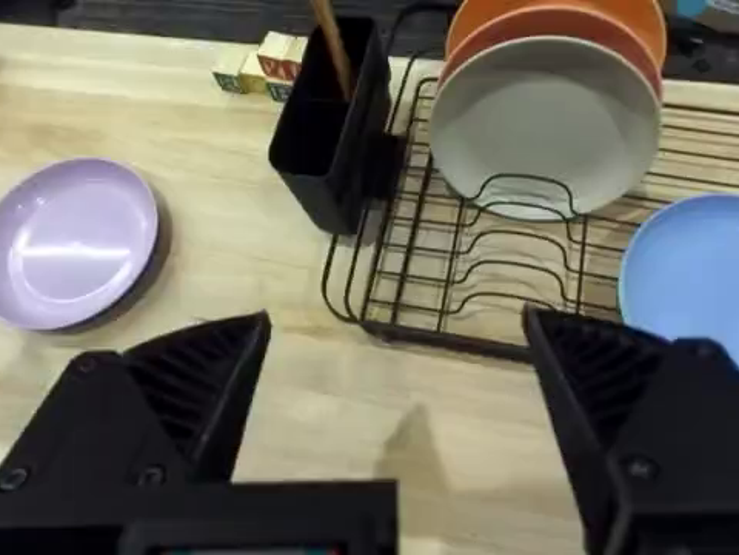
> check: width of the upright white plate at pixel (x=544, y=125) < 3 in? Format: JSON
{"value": false}
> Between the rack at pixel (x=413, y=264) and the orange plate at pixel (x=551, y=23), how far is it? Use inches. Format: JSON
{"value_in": 8.7}
